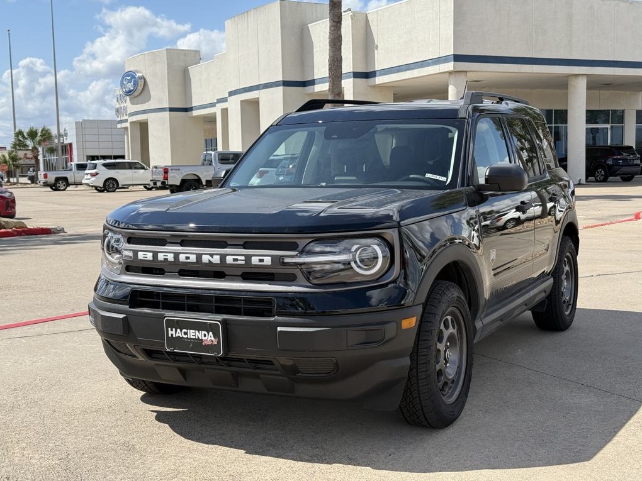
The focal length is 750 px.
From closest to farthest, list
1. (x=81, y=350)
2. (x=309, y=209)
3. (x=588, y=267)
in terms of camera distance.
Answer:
1. (x=309, y=209)
2. (x=81, y=350)
3. (x=588, y=267)

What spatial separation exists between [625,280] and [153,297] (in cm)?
696

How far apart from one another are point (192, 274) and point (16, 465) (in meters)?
1.33

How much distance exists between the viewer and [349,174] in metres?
5.04

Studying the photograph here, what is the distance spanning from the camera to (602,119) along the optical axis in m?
42.0

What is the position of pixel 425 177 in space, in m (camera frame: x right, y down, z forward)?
(0.68, -0.41, 4.84)

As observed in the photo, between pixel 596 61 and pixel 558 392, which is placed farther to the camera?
pixel 596 61

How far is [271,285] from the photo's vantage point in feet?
12.3

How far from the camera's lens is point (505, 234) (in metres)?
5.19

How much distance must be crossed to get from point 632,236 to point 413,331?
11493mm

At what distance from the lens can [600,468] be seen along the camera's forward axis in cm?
377

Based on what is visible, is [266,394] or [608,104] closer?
[266,394]

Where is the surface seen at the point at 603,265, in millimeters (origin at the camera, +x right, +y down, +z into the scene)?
(3967, 344, 10516)

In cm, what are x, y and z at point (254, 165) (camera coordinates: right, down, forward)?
(-49, -56, 557)

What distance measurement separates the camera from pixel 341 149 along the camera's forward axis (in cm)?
525

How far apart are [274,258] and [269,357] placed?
1.60ft

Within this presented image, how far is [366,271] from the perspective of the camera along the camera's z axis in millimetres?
3717

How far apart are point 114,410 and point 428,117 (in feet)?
9.37

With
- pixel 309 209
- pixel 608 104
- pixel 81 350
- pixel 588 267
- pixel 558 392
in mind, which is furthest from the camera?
pixel 608 104

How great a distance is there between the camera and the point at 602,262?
35.3 ft

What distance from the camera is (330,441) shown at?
4165 mm

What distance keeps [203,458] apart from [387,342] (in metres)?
1.16

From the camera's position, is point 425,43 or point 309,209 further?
point 425,43
